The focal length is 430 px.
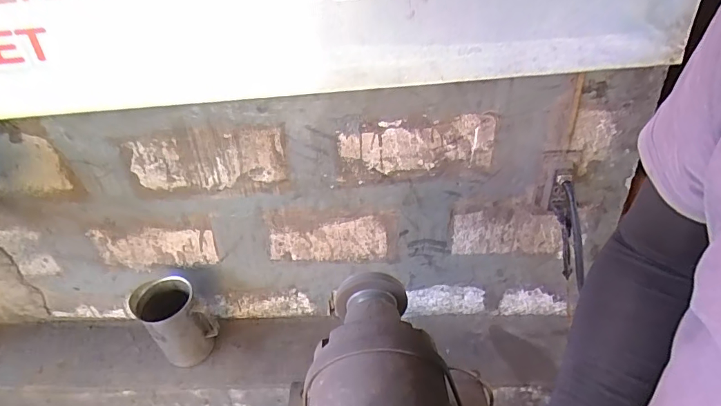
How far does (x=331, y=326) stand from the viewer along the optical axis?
111.2 cm

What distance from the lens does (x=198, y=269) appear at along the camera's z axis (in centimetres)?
105.8

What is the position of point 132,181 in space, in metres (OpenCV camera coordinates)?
(-0.482, -0.045, 0.918)

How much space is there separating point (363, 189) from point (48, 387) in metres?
0.907

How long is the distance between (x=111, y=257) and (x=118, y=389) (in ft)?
1.037

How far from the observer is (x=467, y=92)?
2.524 ft

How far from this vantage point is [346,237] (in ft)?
3.238

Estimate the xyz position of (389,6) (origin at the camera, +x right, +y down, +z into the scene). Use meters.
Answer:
(0.045, -0.299, 0.659)

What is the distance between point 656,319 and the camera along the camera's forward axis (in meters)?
0.389

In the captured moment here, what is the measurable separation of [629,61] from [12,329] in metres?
1.552

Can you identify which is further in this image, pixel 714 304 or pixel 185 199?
pixel 185 199

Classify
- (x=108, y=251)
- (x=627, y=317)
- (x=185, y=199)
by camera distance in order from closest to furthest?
1. (x=627, y=317)
2. (x=185, y=199)
3. (x=108, y=251)

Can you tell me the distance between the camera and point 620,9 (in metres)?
0.667

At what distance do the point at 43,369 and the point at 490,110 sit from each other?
120.0cm

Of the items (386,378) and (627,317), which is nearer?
(627,317)

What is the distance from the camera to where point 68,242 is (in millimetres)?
1029

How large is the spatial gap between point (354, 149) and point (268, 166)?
0.181 meters

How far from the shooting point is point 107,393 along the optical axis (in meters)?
1.046

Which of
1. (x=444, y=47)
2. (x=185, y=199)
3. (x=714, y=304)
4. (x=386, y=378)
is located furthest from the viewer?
(x=185, y=199)

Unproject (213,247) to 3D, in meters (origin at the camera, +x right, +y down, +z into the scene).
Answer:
(-0.349, 0.105, 1.025)

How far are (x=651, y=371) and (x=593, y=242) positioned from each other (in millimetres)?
622

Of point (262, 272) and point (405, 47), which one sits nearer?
point (405, 47)

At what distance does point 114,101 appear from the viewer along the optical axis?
2.420 feet
